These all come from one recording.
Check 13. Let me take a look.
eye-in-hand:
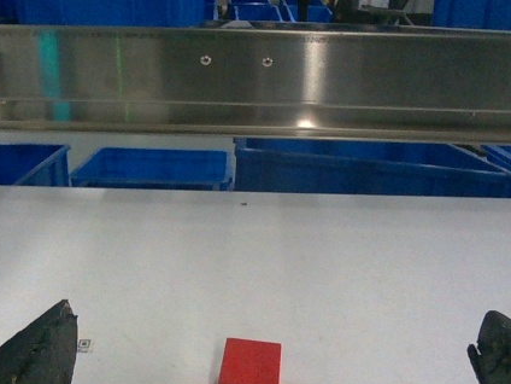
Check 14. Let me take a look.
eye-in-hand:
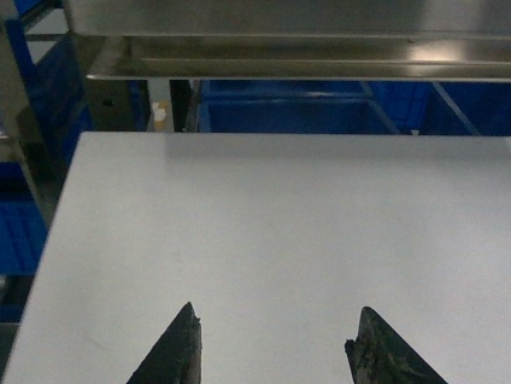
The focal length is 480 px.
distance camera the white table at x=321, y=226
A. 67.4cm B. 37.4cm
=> B
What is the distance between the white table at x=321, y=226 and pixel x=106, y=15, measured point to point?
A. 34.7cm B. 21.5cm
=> B
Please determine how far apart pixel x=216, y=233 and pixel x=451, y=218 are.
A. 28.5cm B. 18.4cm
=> B
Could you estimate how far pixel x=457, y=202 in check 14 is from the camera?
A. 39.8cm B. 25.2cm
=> A
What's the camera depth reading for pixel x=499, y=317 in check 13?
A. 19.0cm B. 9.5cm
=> B
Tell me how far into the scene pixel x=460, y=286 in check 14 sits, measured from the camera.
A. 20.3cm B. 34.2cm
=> B
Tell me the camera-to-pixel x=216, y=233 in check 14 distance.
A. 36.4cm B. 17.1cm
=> A
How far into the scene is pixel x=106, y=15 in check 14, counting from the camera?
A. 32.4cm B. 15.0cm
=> A
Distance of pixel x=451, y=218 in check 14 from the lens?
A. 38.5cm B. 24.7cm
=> A
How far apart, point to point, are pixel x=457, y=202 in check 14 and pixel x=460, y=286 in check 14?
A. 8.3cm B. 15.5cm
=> A
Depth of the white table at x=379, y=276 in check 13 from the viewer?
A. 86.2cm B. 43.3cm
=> B
